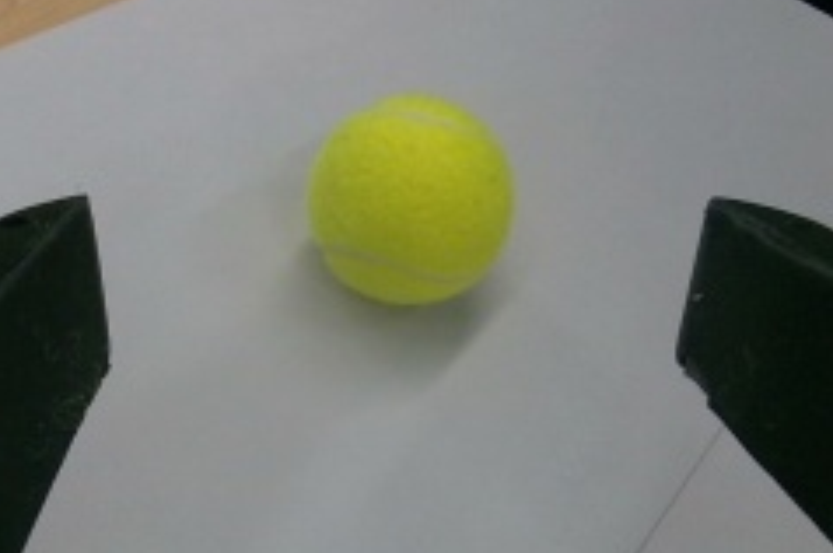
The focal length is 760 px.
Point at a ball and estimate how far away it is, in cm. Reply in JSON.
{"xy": [411, 201], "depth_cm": 21.7}
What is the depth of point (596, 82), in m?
0.358
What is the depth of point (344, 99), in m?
0.323
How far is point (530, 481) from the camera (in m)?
0.233
